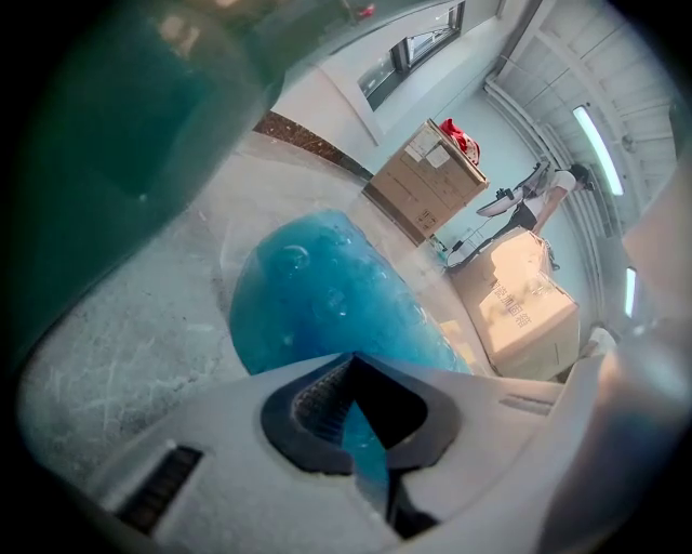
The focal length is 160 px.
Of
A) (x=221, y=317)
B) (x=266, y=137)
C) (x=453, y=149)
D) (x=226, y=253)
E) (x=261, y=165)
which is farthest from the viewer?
(x=453, y=149)

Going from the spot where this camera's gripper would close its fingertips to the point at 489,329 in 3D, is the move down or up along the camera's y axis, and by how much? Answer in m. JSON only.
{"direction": "down", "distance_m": 0.211}

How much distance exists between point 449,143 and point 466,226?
6.860ft

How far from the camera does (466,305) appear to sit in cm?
82.8

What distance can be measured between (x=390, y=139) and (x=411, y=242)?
1.122m

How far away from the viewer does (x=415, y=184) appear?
0.749 metres

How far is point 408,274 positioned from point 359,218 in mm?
222

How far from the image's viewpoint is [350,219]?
1.396 feet

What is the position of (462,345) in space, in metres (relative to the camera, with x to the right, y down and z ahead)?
(0.328, 0.211, 0.404)

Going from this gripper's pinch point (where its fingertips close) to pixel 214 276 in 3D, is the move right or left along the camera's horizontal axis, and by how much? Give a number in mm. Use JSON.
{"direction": "left", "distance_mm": 121}

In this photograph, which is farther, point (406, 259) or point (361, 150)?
point (361, 150)

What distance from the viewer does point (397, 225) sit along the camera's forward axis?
87.2 cm

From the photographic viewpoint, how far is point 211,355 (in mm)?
81

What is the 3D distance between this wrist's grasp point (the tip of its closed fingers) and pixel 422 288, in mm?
405

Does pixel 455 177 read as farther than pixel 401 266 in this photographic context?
Yes

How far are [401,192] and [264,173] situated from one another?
2.341 ft

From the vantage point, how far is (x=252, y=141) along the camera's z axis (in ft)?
1.151

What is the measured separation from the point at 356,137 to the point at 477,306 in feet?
4.183

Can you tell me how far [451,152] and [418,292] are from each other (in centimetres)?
74.9

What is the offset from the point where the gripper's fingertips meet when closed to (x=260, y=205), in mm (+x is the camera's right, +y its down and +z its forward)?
(-140, -155, 100)

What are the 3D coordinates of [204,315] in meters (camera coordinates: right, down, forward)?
(-0.104, 0.029, 0.092)

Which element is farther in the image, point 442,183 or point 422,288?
point 442,183

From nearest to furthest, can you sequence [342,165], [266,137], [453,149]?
[266,137] < [453,149] < [342,165]

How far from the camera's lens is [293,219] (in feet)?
0.802

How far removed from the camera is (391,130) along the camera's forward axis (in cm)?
109.2

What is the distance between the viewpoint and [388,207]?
842mm

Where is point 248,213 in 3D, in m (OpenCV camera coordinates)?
(-0.132, -0.078, 0.184)
